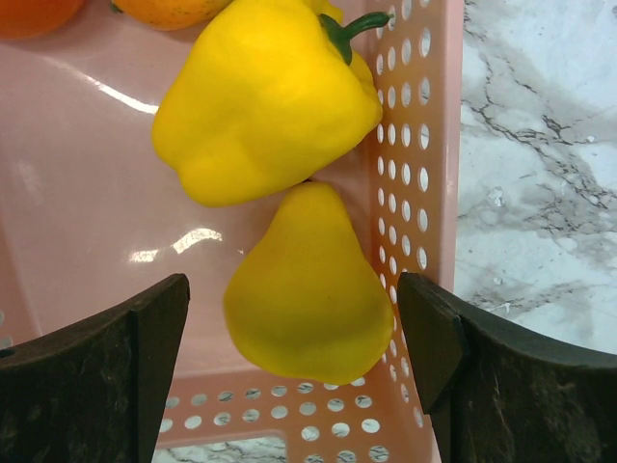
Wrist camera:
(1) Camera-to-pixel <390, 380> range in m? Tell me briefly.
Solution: Roughly 0.19 m.
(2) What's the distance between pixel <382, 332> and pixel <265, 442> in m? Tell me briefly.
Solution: 0.15 m or so.
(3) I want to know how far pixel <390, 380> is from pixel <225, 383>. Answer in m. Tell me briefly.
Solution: Roughly 0.09 m.
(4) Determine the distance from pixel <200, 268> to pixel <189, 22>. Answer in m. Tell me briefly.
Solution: Somewhere around 0.12 m.
